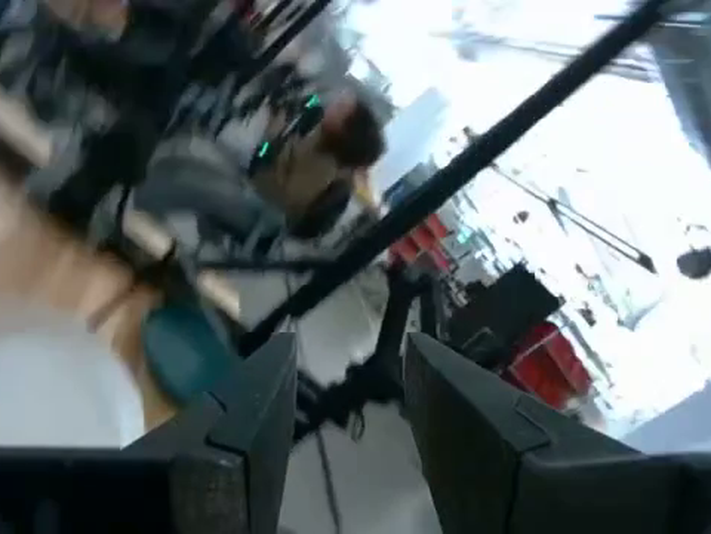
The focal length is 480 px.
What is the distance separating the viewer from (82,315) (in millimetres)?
547

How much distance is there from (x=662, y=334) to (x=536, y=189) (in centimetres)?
156.0

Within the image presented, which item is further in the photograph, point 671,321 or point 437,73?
point 437,73

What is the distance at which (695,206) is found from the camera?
3825mm

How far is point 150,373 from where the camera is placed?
57.5 centimetres

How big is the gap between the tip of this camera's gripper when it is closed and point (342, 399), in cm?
86.1

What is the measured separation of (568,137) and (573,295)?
1374 mm

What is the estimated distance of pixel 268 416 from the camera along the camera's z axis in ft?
0.22

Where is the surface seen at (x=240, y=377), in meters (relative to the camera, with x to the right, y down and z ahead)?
(-0.019, 0.018, 0.078)

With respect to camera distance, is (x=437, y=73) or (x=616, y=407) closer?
(x=616, y=407)

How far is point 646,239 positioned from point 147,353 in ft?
14.14

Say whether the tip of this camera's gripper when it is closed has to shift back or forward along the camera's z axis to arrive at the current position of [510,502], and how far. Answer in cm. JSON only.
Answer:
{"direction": "back", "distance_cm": 4.6}

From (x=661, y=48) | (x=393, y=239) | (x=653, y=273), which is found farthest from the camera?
(x=653, y=273)

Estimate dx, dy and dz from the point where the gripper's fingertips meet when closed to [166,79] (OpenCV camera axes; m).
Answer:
(-0.171, -0.189, 0.308)

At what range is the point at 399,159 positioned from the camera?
4.97 metres

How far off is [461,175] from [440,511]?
70.1cm

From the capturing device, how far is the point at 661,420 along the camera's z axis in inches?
144.98

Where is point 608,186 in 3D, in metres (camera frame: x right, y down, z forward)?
(2.087, -0.671, 4.175)

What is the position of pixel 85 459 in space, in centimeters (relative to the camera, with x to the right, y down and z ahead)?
(-2.0, 1.4, 3.3)

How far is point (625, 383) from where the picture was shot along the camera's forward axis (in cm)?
389.0

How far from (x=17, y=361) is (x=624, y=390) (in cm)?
431.5

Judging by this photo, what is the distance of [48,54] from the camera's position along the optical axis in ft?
1.33

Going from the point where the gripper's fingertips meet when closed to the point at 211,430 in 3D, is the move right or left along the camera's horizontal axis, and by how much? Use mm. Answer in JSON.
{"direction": "left", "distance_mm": 19}

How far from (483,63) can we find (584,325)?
264.5 cm

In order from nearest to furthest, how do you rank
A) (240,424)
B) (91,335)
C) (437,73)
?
(240,424), (91,335), (437,73)

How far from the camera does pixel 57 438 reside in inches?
14.34

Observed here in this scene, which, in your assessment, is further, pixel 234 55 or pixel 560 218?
pixel 560 218
